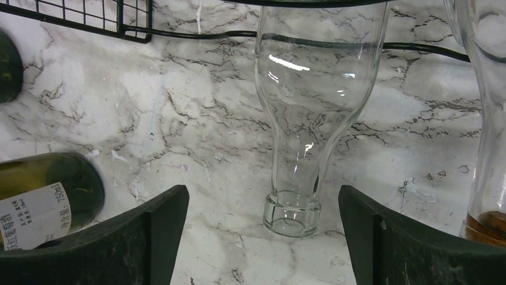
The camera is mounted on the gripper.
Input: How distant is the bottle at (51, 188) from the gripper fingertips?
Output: Approx. 17.3 cm.
